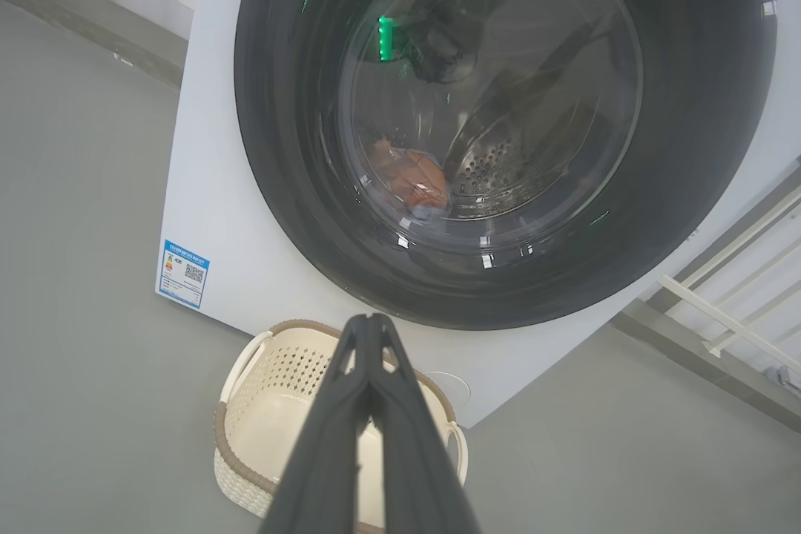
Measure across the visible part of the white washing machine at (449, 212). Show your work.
True size ≈ 69.2 cm
Edge pixels: (164, 212), (742, 212)
Apparent size = 742 - 164 = 578 px
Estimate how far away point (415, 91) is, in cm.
42.8
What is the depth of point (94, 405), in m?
0.434
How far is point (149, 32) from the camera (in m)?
1.064
